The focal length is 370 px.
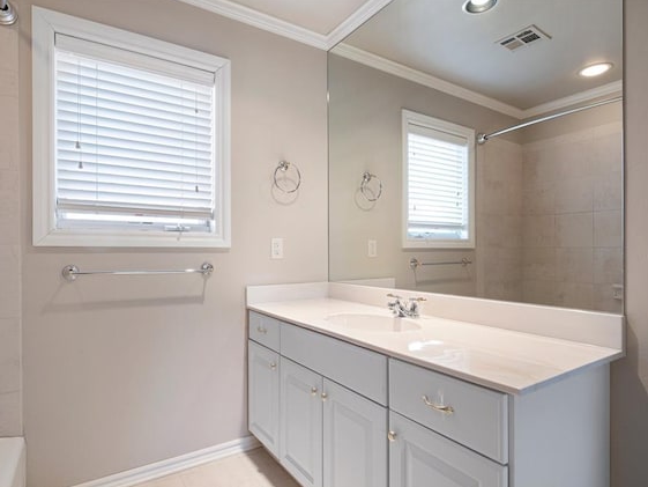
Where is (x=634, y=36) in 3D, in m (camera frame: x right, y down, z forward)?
(0.98, -0.66, 1.21)

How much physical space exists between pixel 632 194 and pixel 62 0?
7.68 ft

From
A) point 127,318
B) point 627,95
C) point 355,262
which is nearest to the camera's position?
point 627,95

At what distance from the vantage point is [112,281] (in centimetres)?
173

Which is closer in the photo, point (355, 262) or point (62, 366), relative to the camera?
point (62, 366)

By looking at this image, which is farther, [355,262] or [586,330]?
[355,262]

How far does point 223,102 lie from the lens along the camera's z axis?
2.01 m

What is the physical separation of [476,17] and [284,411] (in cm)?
195

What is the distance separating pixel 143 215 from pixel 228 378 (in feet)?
3.20

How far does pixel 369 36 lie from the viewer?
218 cm

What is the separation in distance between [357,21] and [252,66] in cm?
67

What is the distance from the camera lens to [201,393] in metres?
1.96

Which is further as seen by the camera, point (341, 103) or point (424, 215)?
point (341, 103)

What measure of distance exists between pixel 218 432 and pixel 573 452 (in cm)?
164

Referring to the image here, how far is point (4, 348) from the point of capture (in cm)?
151

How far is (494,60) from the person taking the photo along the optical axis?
5.24 ft

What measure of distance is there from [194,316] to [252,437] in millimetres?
788

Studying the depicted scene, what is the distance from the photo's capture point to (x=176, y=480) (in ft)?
5.98

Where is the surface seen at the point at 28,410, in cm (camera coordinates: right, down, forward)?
(-126, 71, 156)

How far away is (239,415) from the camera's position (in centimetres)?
208

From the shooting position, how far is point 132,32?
176cm

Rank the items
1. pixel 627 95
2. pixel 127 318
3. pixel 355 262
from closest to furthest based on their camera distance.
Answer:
pixel 627 95 < pixel 127 318 < pixel 355 262

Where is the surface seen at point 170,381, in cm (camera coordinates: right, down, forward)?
(-78, 69, 187)
